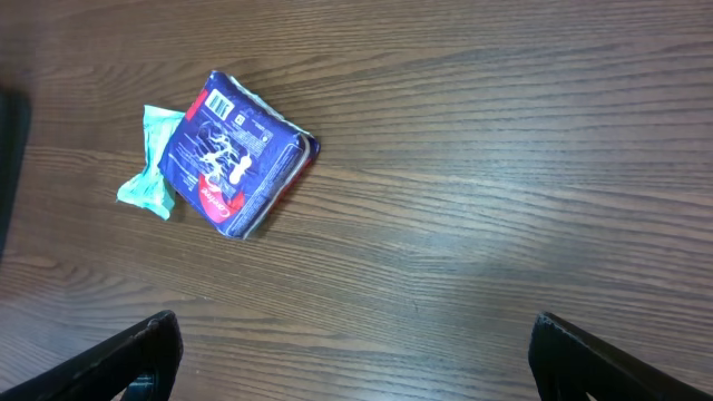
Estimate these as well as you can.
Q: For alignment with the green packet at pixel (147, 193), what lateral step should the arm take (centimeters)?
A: 23.9 to the left
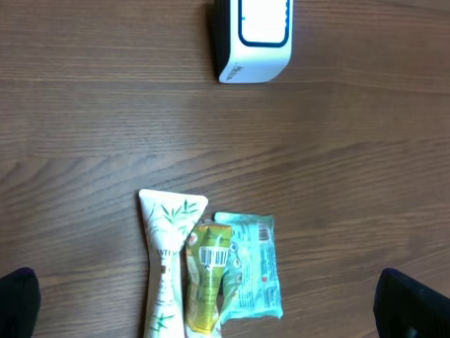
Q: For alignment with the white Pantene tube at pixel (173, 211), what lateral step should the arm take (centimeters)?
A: 3.2 to the left
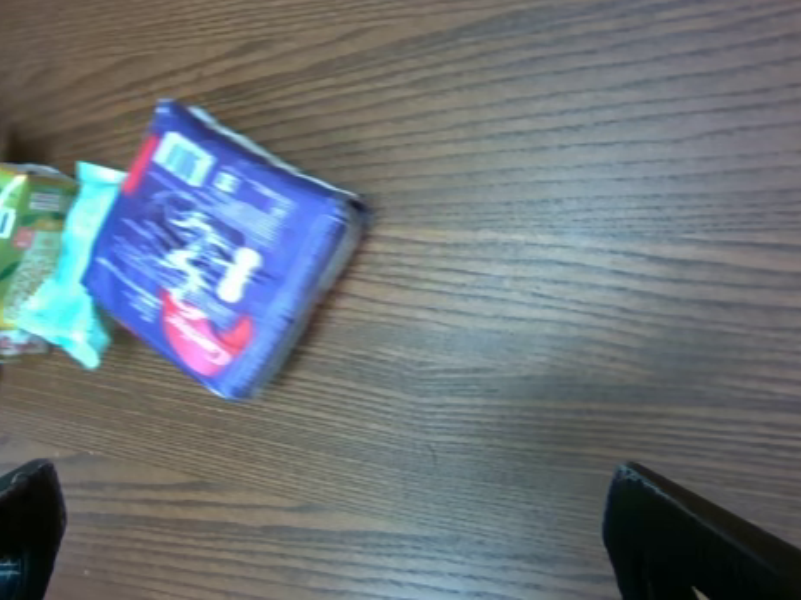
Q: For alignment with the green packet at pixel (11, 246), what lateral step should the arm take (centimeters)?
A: 20.6 to the left
